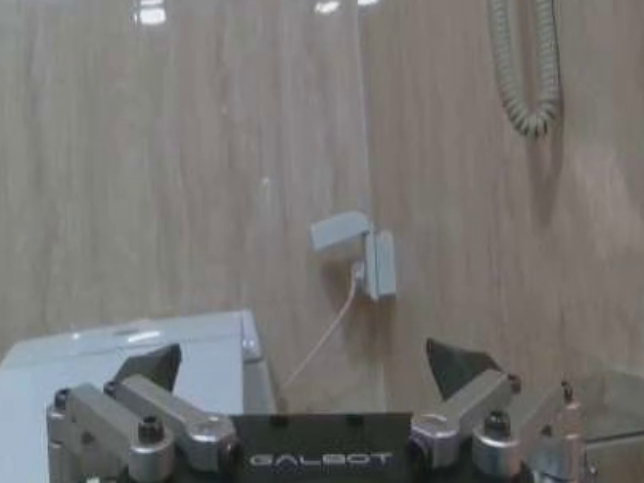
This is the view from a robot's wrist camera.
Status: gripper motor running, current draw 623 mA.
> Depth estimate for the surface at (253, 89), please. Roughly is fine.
Maybe 1.09 m.
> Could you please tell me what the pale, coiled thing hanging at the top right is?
It appears to be a coiled cord, like the kind found on a telephone handset.
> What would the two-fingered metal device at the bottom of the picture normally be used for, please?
Gripping and picking up objects
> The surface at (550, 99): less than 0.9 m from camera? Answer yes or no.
yes
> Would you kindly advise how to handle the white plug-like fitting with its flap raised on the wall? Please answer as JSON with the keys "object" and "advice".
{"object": "white wall fitting with a raised flap", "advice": "Keep it dry, avoid pulling on the cable, and move the flap gently."}
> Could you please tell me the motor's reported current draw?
The gripper motor's reported current draw is 623 mA.
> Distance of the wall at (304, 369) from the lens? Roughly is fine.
1.07 m from the camera.
